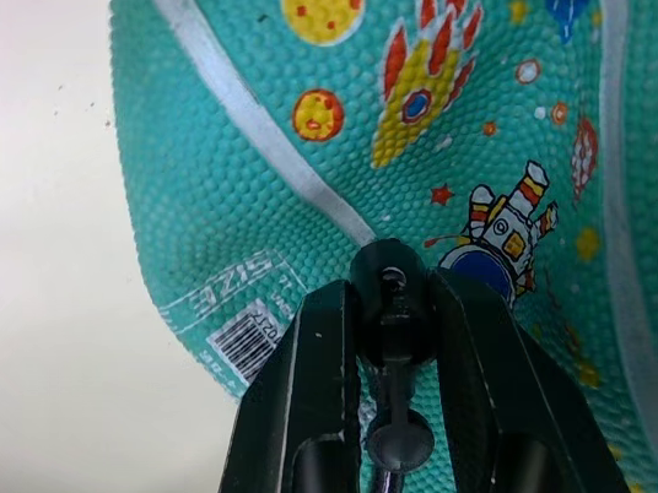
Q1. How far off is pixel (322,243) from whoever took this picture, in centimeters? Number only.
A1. 10.6

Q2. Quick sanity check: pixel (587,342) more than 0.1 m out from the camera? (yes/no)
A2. no

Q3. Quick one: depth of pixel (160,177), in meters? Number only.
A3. 0.090

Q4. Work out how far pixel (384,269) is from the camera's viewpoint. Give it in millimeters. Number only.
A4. 95

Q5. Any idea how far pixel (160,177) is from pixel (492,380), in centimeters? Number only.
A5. 6.7

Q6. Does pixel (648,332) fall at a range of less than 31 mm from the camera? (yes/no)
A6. no

